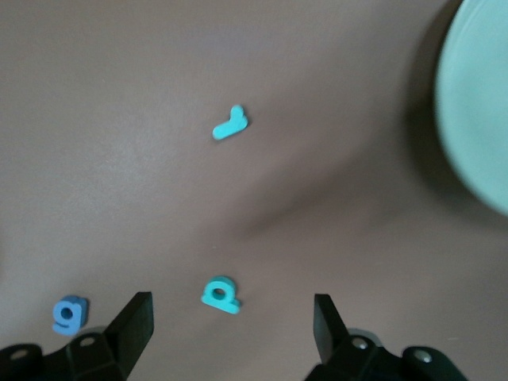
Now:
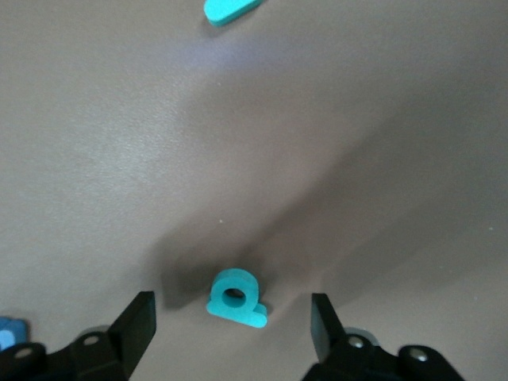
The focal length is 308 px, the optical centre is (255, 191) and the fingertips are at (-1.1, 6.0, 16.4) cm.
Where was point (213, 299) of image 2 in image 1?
[206, 294]
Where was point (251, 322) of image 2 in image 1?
[229, 310]
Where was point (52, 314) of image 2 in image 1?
[103, 296]
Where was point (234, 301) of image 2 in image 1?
[219, 296]
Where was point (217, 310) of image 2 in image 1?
[207, 301]
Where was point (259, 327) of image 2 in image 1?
[234, 313]
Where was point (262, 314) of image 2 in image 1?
[236, 306]
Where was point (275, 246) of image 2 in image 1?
[246, 264]
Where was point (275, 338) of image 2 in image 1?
[244, 321]
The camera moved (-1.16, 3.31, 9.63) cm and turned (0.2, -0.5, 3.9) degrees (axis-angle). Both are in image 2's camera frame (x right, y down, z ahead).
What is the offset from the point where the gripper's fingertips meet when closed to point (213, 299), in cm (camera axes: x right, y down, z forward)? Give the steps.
In image 1: (206, 294)
Lens distortion: small
Corrected for the turn = (206, 294) rotated by (-0.2, 0.5, -3.9) degrees = (216, 298)
Parallax in x = 216 - 213 = 3 px, too small to triangulate
Depth: about 15.0 cm
Right of the camera = (x - centre x) * depth / focal length = (213 - 255) * 15.0 / 308 = -2.0 cm
Down from the camera = (y - centre y) * depth / focal length = (299 - 191) * 15.0 / 308 = 5.3 cm
From the fingertips = (right, down, depth) - fingertips = (-2.0, 5.3, 15.0) - (-1.1, 6.0, 16.4) = (-0.9, -0.7, -1.4) cm
Between the fingers? yes
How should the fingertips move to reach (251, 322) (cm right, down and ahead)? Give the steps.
In image 1: (229, 310)
Lens distortion: small, but the shift is too small to rely on once the turn is undone
Depth: about 15.3 cm
Right of the camera = (x - centre x) * depth / focal length = (251 - 255) * 15.3 / 308 = -0.2 cm
Down from the camera = (y - centre y) * depth / focal length = (322 - 191) * 15.3 / 308 = 6.5 cm
From the fingertips = (right, down, depth) - fingertips = (-0.2, 6.5, 15.3) - (-1.1, 6.0, 16.4) = (0.9, 0.5, -1.1) cm
Between the fingers? yes
